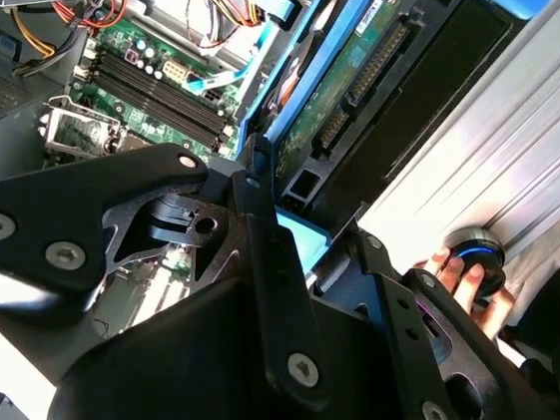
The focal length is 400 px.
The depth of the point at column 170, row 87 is 36.4 centimetres.
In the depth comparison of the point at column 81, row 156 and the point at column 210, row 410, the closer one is the point at column 210, row 410.
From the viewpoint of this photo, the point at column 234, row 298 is 8.0 centimetres away.
